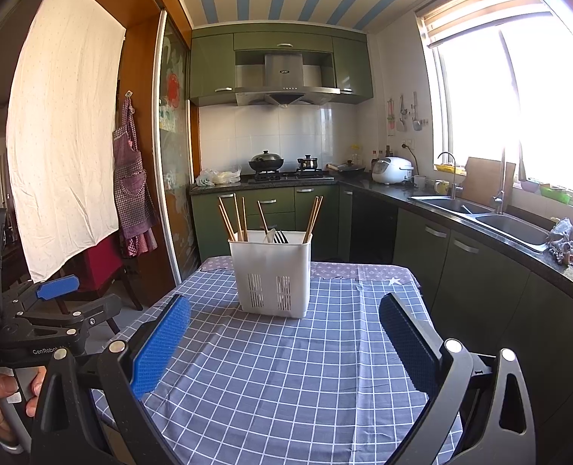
- how far away is the spot at (144, 253) from the camera in this shot
In cm, please.
- Approx. 138.5 centimetres
- Give the depth of the white caddy relative to the camera. In cm, please. Write "absent" for anything that's not in the picture.
- Approx. 40.7 centimetres
- Please tell me the depth of the spot at (381, 266) as seen from the camera. In cm, please.
- Approx. 61.7 centimetres
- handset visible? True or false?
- False
